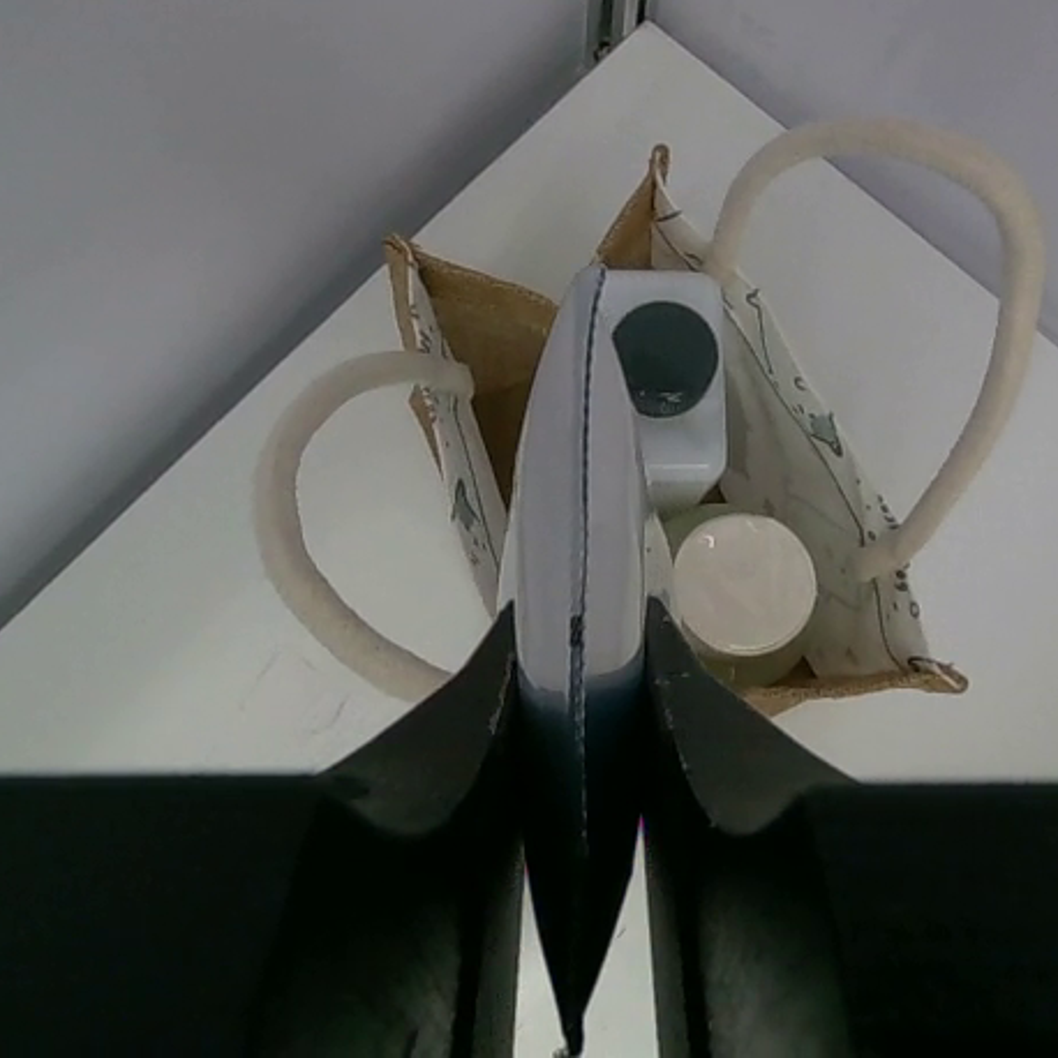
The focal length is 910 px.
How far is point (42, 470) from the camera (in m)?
0.413
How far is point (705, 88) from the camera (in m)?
0.513
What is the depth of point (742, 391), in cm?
33.1
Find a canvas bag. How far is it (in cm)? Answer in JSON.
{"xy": [474, 329], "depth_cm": 35.1}
